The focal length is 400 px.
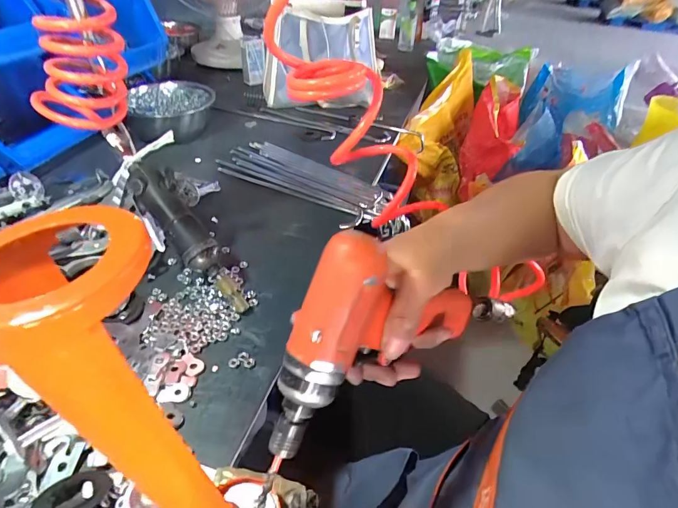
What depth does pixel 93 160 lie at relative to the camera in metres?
0.758

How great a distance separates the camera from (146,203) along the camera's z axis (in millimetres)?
473

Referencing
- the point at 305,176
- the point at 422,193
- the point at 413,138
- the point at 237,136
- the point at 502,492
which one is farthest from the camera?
the point at 422,193

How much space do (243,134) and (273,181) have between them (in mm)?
214

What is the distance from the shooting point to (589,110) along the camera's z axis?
1172 millimetres

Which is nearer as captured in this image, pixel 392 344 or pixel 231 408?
pixel 392 344

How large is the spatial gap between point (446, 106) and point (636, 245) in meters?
0.852

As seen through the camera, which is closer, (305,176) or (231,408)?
(231,408)

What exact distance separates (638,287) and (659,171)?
0.073 m

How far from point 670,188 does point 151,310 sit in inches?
19.27

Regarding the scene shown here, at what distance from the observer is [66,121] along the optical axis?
0.437m

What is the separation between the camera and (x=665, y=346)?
192mm

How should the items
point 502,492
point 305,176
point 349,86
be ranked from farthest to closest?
point 305,176 > point 349,86 > point 502,492

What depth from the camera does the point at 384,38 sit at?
1.509 meters

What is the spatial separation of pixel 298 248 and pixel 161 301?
0.192 metres

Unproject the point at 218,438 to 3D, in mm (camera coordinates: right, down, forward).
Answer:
(-106, 162, 356)

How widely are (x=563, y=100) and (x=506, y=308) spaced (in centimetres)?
118.3

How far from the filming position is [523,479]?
0.784ft

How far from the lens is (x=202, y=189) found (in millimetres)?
655

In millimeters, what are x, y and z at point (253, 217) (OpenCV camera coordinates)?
(-133, -57, 629)

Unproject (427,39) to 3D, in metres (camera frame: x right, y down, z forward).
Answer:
(0.341, -0.824, 1.504)

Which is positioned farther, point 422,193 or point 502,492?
point 422,193

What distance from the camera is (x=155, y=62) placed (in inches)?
35.50
